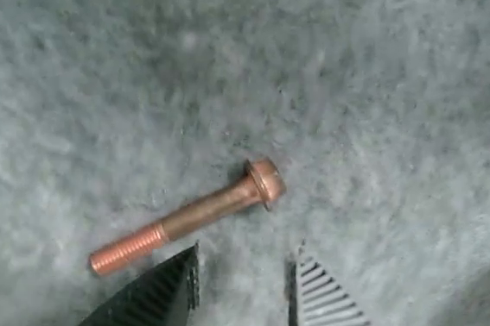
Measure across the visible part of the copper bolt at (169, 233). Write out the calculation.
Physical size ≈ 8.0 cm
Edges: (98, 274), (278, 172)
Size in the image = sqrt((278 - 98)^2 + (274 - 172)^2) = 207 px
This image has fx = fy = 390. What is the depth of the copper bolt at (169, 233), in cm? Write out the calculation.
Depth = focal length * physical size / size in the image = 390 * 8.0 / 207 = 15.1 cm
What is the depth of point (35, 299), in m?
0.153
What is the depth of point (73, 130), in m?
0.130
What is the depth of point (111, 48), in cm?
12.3
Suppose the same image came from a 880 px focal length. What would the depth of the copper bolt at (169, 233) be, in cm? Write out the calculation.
Depth = focal length * physical size / size in the image = 880 * 8.0 / 207 = 34.0 cm
